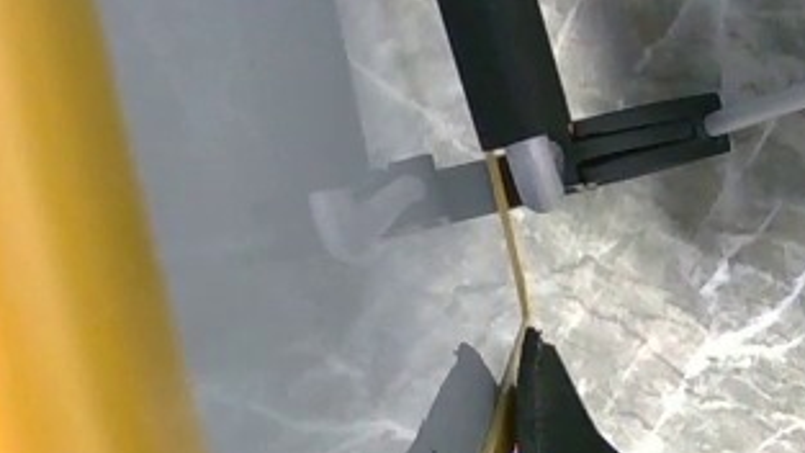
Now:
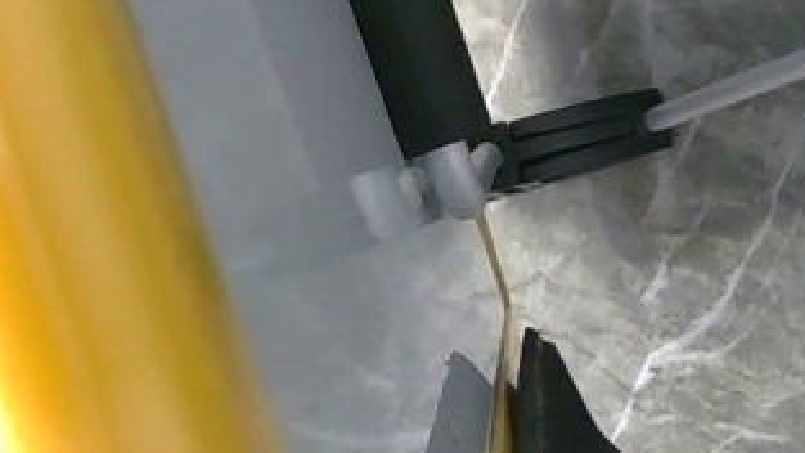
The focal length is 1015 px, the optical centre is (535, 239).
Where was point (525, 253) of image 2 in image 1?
[574, 237]
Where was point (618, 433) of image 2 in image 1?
[668, 415]
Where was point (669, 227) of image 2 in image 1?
[734, 226]
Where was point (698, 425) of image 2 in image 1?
[754, 414]
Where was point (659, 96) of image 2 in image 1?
[730, 100]
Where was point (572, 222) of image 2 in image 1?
[628, 213]
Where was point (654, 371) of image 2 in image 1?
[710, 360]
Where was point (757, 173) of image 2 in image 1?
out of view
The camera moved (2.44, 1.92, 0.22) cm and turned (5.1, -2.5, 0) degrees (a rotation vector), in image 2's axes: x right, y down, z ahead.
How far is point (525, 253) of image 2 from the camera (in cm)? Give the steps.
Match in image 1: (574, 237)
Lens distortion: small
Without the rotation = (574, 237) rotated by (-5.1, 2.5, 0) degrees = (619, 328)
Disparity in x = 619 - 525 = 94 px
Pixels from centre = 619 - 535 = 84 px
Depth = (focal length * move right - pixels from centre * move ahead) / disparity = (1015 * 2.44 - 84 * 0.22) / 94 = (2476.6 - 18.48) / 94 = 2458.12 / 94 = 26.2 cm
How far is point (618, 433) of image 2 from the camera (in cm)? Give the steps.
Match in image 1: (668, 415)
Lens distortion: small
Without the rotation = (668, 415) rotated by (-5.1, 2.5, 0) degrees = (716, 511)
Disparity in x = 716 - 618 = 98 px
Pixels from centre = 716 - 535 = 181 px
Depth = (focal length * move right - pixels from centre * move ahead) / disparity = (1015 * 2.44 - 181 * 0.22) / 98 = (2476.6 - 39.82) / 98 = 2436.78 / 98 = 24.9 cm
